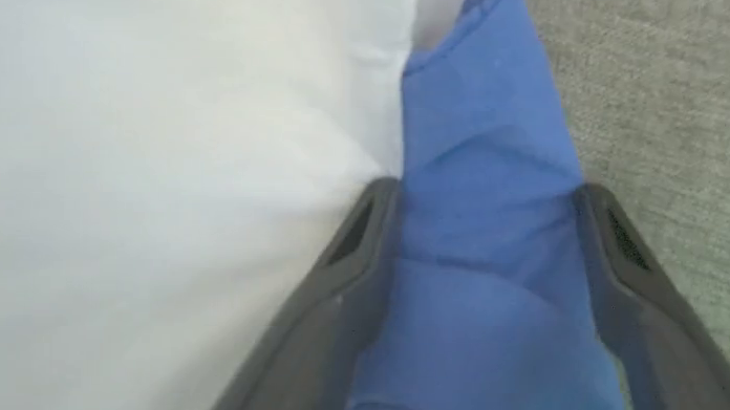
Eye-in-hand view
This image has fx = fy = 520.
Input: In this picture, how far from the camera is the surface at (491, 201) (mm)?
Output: About 98 millimeters.
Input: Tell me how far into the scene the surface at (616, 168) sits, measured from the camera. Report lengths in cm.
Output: Around 8.3 centimeters.
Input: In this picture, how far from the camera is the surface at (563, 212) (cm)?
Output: I'd estimate 9.5 centimeters.
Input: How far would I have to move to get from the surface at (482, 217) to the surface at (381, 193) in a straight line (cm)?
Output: 2.0 centimeters
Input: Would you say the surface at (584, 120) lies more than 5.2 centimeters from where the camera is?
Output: Yes
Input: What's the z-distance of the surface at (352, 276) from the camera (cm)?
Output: The camera is 8.3 centimeters from the surface at (352, 276).
